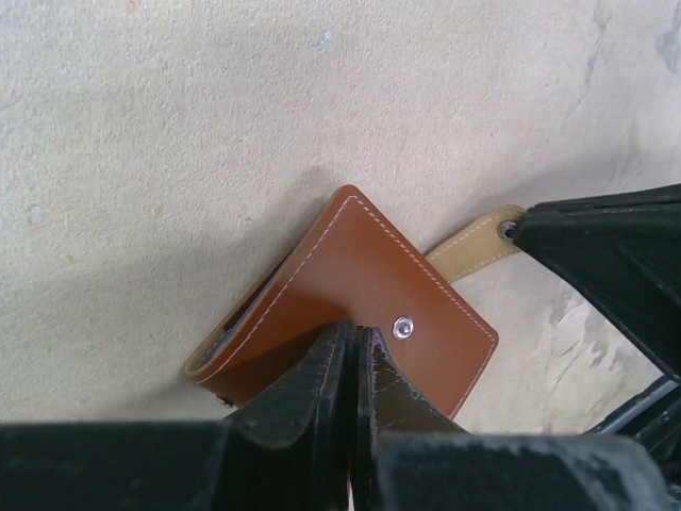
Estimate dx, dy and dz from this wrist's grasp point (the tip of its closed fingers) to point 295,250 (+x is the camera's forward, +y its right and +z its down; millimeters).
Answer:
(-8, -18, -27)

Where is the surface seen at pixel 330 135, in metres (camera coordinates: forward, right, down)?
(0.153, -0.003, -0.040)

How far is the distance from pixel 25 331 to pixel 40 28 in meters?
0.073

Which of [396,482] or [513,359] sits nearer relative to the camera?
[396,482]

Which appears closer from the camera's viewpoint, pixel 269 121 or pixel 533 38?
pixel 269 121

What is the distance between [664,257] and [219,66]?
151 millimetres

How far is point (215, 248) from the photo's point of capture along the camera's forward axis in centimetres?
14.2

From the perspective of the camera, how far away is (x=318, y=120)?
150 millimetres

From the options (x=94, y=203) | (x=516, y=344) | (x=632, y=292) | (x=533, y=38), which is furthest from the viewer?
(x=516, y=344)

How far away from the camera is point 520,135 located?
0.660 ft

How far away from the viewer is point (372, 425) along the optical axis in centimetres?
7.0

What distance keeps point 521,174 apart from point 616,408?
0.225 meters

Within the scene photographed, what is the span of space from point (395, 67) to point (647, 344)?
13.3 centimetres

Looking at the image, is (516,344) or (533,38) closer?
(533,38)

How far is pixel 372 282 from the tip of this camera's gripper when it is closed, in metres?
0.019

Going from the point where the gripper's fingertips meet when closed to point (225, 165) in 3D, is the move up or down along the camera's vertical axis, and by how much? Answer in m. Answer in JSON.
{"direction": "up", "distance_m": 0.052}

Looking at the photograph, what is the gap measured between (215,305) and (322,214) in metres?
0.044

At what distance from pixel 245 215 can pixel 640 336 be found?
0.143 meters

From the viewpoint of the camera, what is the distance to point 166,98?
0.126 m

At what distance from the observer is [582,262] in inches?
6.35

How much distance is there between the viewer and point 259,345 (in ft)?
0.444

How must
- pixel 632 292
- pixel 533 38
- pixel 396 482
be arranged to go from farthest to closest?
pixel 533 38
pixel 632 292
pixel 396 482

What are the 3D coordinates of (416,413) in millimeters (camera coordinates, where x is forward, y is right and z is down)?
(76, 13, 27)

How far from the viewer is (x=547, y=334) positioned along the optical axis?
24.8cm

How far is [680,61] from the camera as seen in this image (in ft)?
0.862

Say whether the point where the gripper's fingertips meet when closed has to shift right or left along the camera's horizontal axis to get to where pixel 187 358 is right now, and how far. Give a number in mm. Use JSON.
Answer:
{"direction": "left", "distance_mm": 52}

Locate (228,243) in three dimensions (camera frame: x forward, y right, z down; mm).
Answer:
(143, -34, -4)
